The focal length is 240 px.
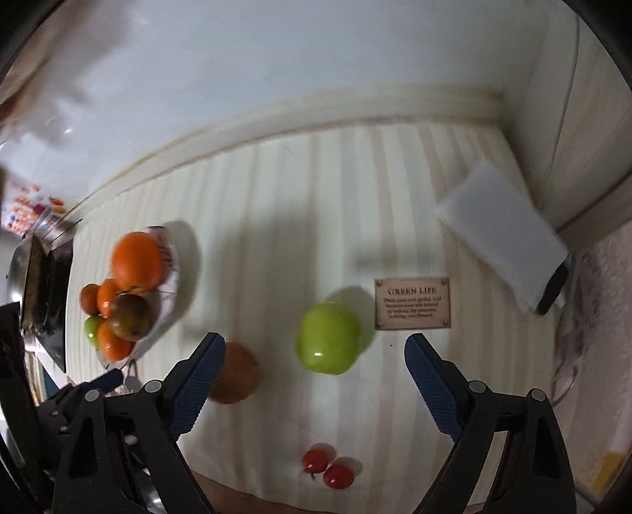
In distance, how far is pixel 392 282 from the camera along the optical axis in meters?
0.225

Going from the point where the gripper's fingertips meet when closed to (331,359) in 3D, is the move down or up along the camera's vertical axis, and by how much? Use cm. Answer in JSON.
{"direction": "down", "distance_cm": 3.4}

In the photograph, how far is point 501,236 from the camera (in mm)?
192

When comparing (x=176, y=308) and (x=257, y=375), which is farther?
(x=176, y=308)

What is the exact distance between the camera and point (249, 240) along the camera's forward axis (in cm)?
27.6

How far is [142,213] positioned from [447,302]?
48.1 cm

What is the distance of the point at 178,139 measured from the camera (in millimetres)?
304

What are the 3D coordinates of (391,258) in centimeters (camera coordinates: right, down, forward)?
(7.4, -0.9, 23.0)

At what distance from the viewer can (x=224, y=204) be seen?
0.984ft

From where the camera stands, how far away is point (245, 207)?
28.9 cm

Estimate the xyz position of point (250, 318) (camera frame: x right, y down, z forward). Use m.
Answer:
(-0.069, 0.054, 0.253)

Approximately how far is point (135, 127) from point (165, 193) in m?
0.132

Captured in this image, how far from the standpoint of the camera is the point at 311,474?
0.618 feet

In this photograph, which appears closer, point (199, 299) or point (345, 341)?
point (345, 341)

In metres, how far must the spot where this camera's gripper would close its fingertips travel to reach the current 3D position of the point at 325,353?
0.058

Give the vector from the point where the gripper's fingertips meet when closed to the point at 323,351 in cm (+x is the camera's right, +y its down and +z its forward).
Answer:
(0.6, 2.7, 5.1)

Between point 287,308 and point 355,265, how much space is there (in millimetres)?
81

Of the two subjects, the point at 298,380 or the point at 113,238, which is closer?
the point at 298,380

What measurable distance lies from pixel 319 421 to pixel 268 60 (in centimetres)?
38.5

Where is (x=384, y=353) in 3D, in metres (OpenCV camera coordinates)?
(0.065, 0.079, 0.211)

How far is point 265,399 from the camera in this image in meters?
0.227

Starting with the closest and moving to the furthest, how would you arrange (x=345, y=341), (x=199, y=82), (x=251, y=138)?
(x=345, y=341), (x=199, y=82), (x=251, y=138)

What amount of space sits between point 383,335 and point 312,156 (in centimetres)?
22.2

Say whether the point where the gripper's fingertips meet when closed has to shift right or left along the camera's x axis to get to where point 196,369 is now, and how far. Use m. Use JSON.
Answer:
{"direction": "left", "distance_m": 0.048}

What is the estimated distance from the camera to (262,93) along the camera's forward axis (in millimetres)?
244

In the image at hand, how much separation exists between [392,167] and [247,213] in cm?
18.0

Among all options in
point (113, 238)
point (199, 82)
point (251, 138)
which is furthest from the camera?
point (113, 238)
